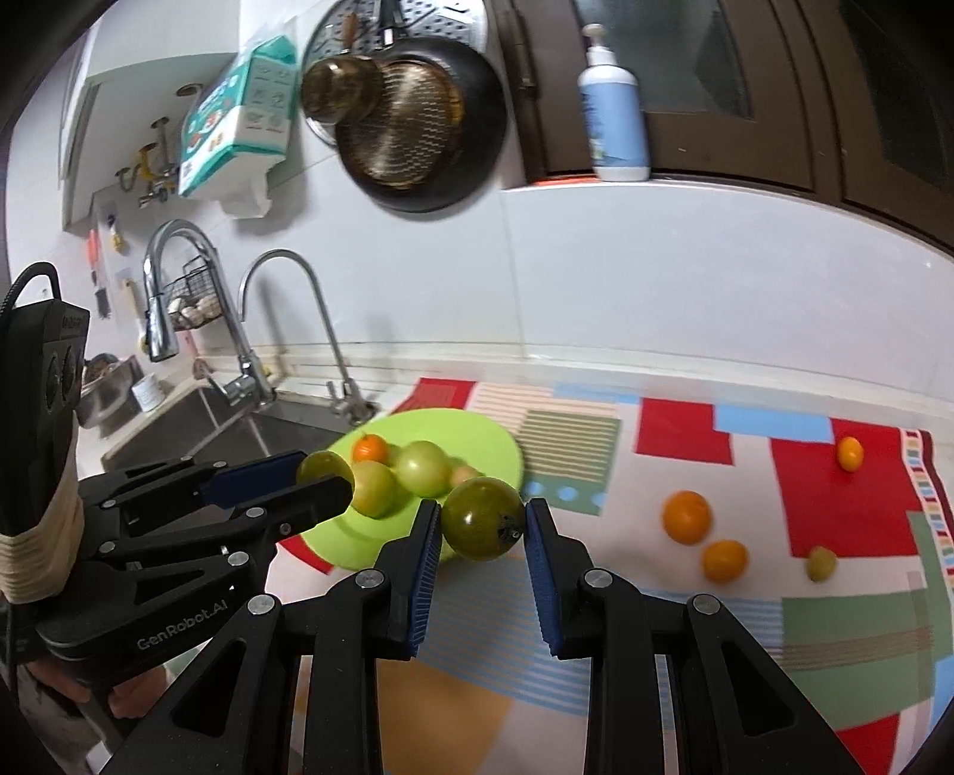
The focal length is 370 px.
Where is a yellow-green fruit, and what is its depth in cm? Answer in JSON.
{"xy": [482, 515], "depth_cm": 11.0}
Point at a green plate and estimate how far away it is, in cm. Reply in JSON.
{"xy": [349, 542], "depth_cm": 27.8}
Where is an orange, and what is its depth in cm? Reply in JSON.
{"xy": [687, 515], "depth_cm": 22.6}
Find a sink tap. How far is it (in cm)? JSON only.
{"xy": [352, 407], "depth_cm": 48.3}
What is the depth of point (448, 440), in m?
0.386
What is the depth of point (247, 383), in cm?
57.1
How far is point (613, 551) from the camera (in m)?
0.248
